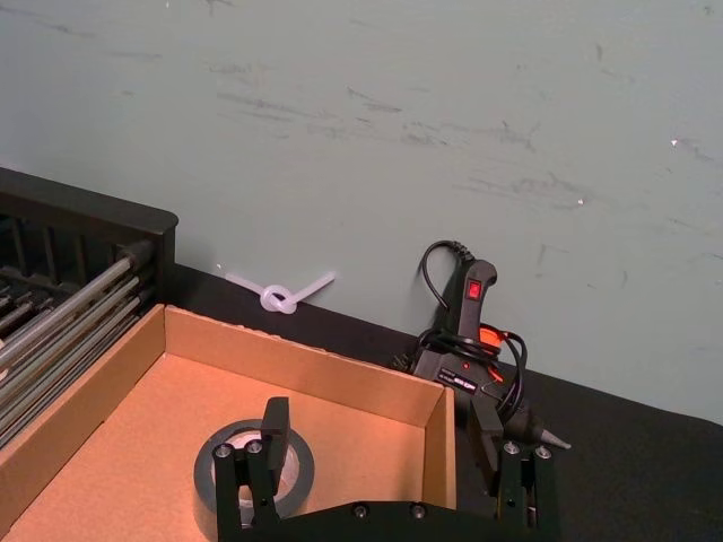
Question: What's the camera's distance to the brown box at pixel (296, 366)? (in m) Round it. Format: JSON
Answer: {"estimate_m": 0.30}

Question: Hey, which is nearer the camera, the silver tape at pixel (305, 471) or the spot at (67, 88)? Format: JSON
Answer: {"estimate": "silver tape at pixel (305, 471)"}

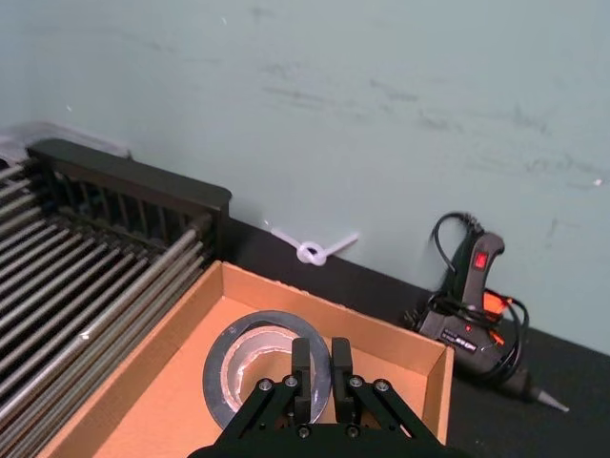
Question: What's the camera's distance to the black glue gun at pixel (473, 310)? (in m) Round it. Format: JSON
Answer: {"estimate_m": 0.28}

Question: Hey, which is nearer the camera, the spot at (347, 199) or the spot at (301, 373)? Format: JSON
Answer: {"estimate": "spot at (301, 373)"}

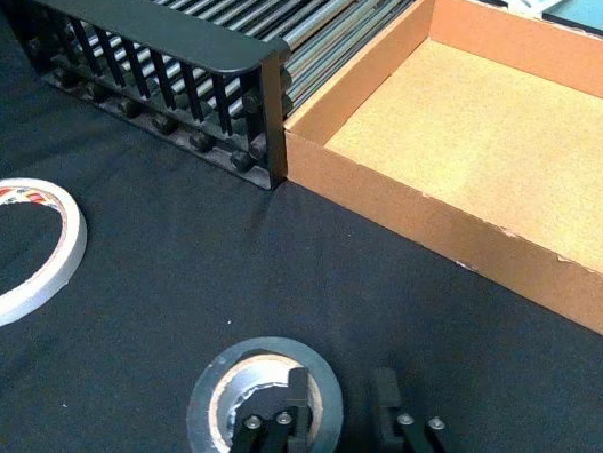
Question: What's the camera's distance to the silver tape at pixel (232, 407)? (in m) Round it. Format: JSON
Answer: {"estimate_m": 0.18}

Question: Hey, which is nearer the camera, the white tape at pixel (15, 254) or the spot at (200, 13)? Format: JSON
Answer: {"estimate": "white tape at pixel (15, 254)"}

